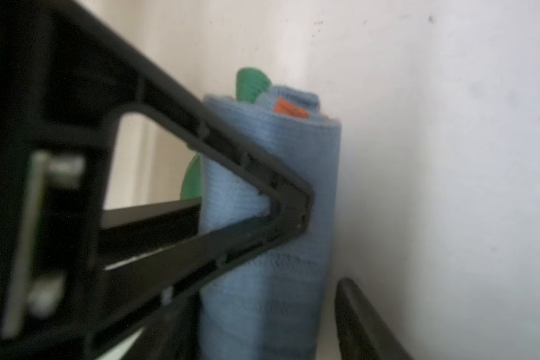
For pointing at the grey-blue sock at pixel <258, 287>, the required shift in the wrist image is up.
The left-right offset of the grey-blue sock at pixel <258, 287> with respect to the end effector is 0.2 cm left.
